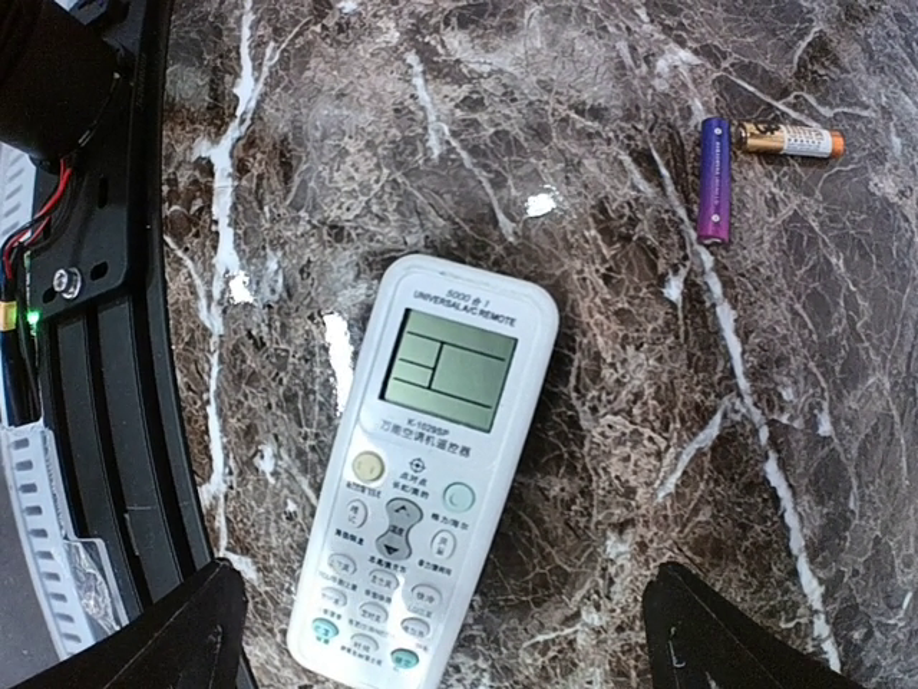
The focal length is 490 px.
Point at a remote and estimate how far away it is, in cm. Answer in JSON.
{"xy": [461, 336], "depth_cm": 12.7}
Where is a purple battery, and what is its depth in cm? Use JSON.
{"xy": [715, 128], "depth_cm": 13.2}
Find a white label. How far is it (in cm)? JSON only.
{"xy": [801, 139], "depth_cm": 12.7}
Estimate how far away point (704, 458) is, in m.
0.135
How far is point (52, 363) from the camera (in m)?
0.173
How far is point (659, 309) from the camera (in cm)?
14.0
